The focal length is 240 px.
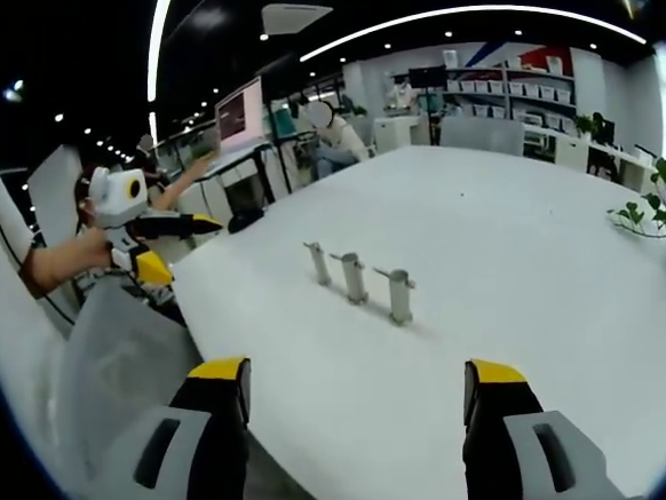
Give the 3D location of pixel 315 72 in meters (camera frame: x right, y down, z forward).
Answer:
(-0.522, -4.411, 4.867)

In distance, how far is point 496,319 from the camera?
0.218 m

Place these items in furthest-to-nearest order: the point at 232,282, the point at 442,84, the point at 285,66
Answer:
the point at 442,84 → the point at 285,66 → the point at 232,282

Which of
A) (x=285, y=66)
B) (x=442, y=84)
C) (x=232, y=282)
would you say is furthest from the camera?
(x=442, y=84)

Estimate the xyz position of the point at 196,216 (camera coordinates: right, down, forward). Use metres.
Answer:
(-0.200, -0.049, 0.312)

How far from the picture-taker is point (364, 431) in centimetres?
16.1

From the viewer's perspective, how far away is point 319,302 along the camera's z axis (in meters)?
0.313

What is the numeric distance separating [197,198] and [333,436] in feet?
7.064

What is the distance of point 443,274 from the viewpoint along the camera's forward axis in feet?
0.994

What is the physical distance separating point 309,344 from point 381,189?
0.480 meters

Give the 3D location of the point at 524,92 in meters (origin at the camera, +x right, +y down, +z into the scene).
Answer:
(3.461, -3.009, 2.692)

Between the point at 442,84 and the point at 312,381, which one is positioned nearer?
the point at 312,381

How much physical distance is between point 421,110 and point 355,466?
451.8 cm

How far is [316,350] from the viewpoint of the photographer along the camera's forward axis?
24.8 cm

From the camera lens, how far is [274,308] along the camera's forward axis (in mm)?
320

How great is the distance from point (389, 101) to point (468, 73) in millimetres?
1888

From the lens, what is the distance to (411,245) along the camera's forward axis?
14.84 inches

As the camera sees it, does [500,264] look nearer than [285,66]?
Yes

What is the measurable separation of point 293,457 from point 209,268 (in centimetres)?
40.6

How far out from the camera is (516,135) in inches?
29.24

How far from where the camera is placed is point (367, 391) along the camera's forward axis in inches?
7.64

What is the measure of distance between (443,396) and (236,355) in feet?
0.767
